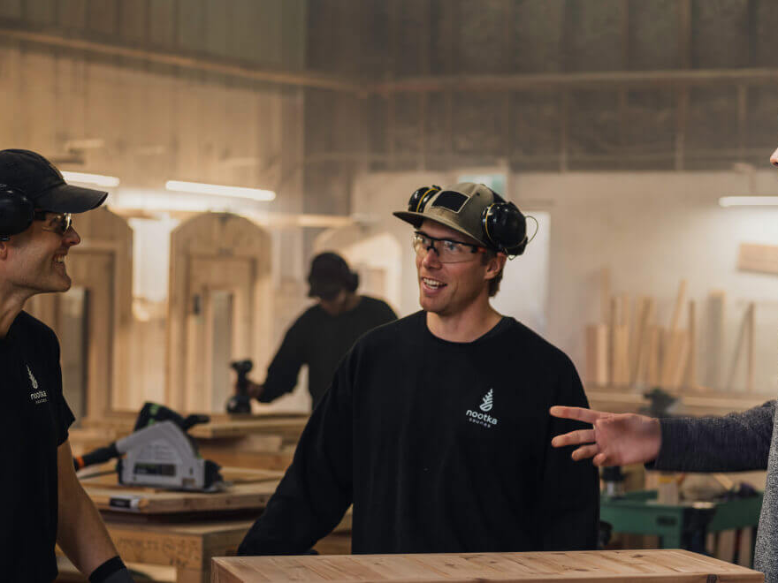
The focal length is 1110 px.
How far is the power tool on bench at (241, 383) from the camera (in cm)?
561.7
